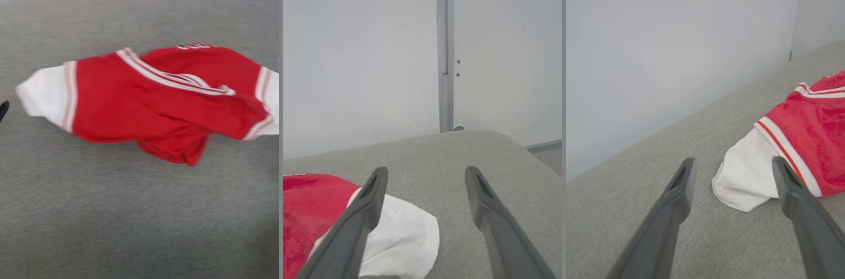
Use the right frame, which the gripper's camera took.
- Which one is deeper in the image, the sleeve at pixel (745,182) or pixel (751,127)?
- Pixel (751,127) is the farther one.
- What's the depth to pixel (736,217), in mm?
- The camera is 208 mm from pixel (736,217).
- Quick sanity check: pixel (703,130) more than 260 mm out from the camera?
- Yes.
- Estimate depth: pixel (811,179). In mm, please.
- I'd estimate 177 mm.
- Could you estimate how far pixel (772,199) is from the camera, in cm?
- Its depth is about 21.1 cm.
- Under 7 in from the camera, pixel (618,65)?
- No.
